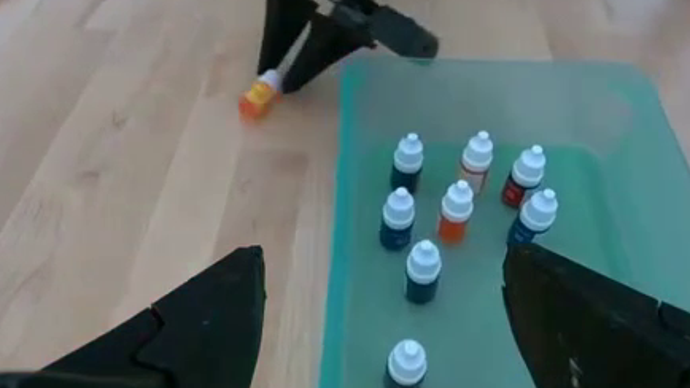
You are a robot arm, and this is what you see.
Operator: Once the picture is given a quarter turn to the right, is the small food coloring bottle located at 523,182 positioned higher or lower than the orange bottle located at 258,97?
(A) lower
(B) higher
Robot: (A) lower
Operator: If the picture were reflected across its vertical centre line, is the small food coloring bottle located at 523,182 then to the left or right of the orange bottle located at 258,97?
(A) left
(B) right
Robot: (A) left
